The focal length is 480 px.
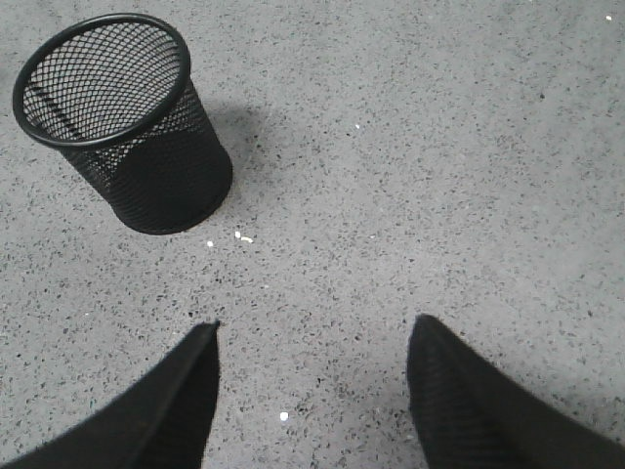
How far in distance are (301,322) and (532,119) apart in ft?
0.66

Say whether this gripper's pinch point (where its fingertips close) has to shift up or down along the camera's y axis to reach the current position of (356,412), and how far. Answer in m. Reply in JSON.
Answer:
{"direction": "down", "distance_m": 0.063}

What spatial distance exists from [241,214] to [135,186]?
69 millimetres

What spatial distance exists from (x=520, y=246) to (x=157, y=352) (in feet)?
0.70

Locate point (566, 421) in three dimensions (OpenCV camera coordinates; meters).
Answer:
(0.037, 0.029, 0.071)

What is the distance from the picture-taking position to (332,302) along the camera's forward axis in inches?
10.65

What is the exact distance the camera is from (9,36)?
41.3 centimetres

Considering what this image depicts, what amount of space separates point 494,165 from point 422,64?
0.10 m

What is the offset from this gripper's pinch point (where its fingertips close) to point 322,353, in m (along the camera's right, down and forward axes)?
(0.003, 0.037, 0.140)

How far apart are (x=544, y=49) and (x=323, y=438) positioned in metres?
0.30

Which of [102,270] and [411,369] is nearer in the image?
[411,369]

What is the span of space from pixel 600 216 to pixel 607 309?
56 mm

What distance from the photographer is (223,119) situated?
0.34m

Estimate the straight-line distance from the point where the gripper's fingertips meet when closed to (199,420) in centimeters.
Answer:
3.4

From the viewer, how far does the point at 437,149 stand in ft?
1.03

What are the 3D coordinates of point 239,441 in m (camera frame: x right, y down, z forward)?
(-0.038, 0.108, 0.241)

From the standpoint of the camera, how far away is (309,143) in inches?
12.84

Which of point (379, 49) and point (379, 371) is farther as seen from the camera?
point (379, 49)

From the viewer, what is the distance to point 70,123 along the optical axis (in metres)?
0.28

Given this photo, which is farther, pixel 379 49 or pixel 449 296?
pixel 379 49

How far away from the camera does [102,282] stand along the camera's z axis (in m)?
0.29

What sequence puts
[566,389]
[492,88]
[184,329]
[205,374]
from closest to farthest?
[205,374] → [566,389] → [184,329] → [492,88]

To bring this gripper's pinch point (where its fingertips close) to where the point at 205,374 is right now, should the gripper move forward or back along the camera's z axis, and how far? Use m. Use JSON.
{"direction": "back", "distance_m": 0.020}

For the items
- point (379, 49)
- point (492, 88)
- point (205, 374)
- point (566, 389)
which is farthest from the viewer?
point (379, 49)

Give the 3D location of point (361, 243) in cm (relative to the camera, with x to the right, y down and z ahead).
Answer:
(2.7, 1.2, 28.6)

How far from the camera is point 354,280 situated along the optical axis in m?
0.28

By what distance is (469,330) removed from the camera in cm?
25.6
